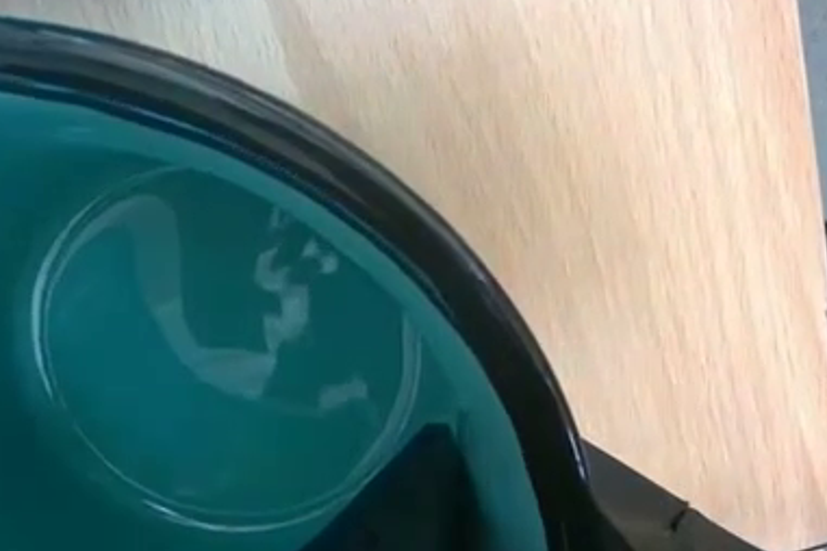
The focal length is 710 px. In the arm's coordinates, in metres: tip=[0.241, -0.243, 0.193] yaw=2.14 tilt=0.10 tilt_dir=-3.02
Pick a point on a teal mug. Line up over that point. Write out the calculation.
Teal mug: at (109, 319)
Where the gripper would land: (487, 447)
Offset right in the image: about -0.073 m
Offset up in the image: about 0.010 m
Image right, in the arm's axes = (cos(yaw), sin(yaw)) = (cos(2.14), sin(2.14)) = (-0.539, 0.842)
Image up, in the arm's axes = (-sin(yaw), cos(yaw)) = (-0.842, -0.539)
Move = offset right * image right + offset up * image up = -0.073 * (-0.539, 0.842) + 0.010 * (-0.842, -0.539) = (0.031, -0.067) m
New position = tip + move = (0.241, -0.243) + (0.031, -0.067) = (0.272, -0.310) m
Length of the move = sqrt(0.031^2 + (-0.067)^2) = 0.074 m
Lined up already (within 0.02 m)? 0.074 >= 0.02, so no
